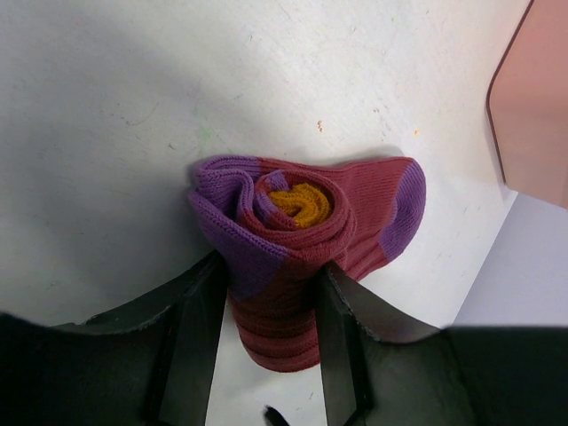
**Point to the socks, then give the depth in mm.**
<293, 232>, 126 mm

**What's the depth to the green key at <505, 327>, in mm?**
I don't see the green key anywhere in the frame.

